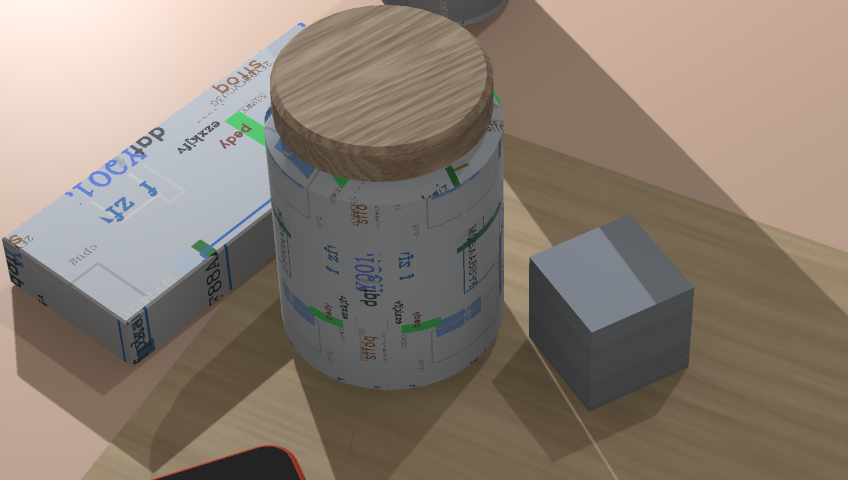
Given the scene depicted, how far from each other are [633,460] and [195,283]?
16.1 cm

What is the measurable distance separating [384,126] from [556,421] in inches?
4.98

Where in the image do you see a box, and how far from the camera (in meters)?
(159, 221), 0.874 meters

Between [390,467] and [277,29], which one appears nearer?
[390,467]

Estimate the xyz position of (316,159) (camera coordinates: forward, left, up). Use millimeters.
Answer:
(777, 33, 25)

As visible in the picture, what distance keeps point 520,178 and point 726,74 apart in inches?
3.77

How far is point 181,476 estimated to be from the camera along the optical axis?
814 millimetres

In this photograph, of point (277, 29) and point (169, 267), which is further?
point (277, 29)

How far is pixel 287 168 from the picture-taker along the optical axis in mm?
789

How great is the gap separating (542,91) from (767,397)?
168mm

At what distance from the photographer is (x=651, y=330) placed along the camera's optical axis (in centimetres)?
82.7

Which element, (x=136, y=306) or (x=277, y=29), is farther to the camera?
(x=277, y=29)

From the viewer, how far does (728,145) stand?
0.93 metres

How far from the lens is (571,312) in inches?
32.30

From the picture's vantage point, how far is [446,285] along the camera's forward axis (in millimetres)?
812

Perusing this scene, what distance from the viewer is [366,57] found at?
0.80 m

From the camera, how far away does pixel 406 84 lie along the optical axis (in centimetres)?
78.7

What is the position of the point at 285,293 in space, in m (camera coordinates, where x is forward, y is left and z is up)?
(0.840, 0.046, -0.018)
